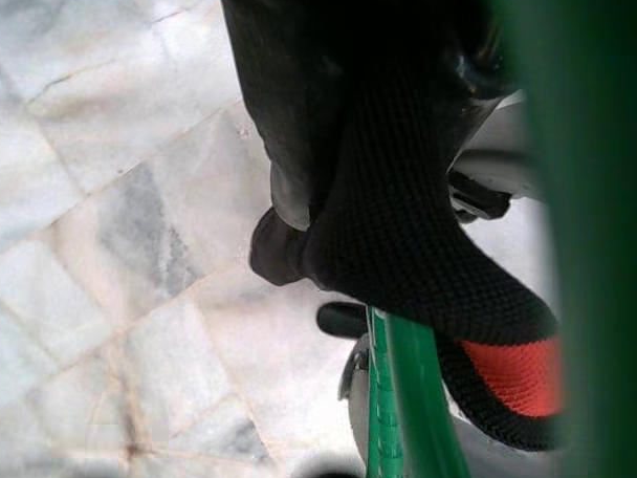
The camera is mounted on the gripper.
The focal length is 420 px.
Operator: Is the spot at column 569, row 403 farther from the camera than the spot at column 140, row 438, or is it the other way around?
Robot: spot at column 140, row 438
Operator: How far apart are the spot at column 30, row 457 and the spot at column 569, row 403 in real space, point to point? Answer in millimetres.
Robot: 1070
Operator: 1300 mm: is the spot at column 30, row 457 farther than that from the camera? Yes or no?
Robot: no
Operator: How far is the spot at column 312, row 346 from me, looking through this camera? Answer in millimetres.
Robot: 798
